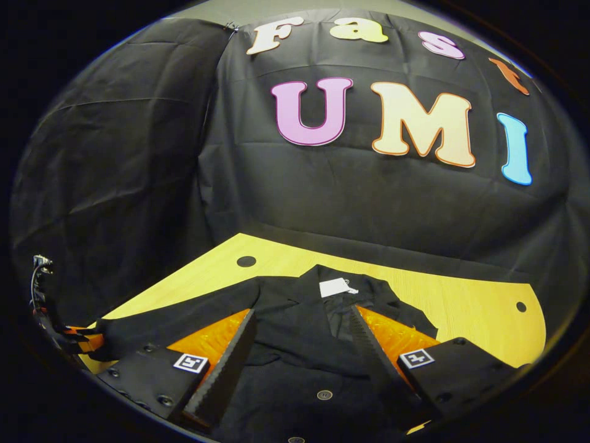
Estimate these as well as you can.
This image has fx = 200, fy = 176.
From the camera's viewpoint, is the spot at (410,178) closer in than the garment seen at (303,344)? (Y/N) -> N
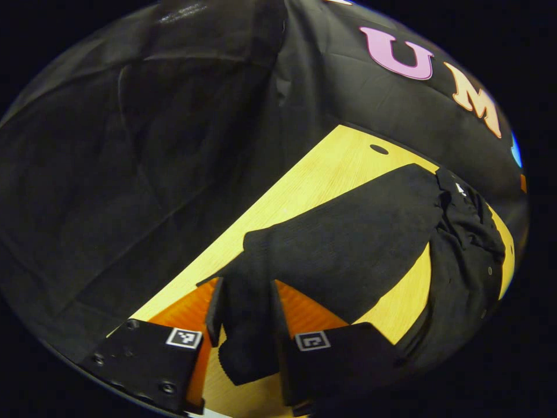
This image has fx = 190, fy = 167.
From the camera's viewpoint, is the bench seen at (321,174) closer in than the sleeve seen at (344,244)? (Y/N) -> N
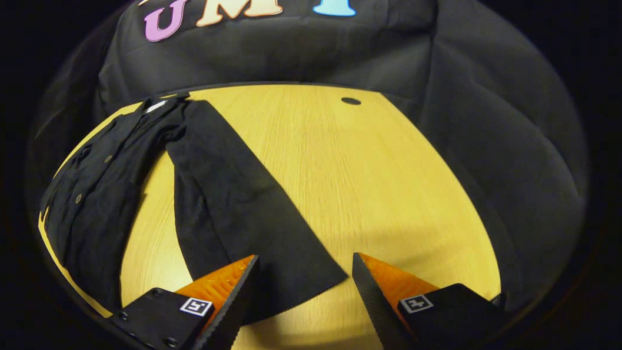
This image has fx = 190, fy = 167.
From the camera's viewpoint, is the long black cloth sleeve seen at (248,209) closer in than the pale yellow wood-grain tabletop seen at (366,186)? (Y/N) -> Y
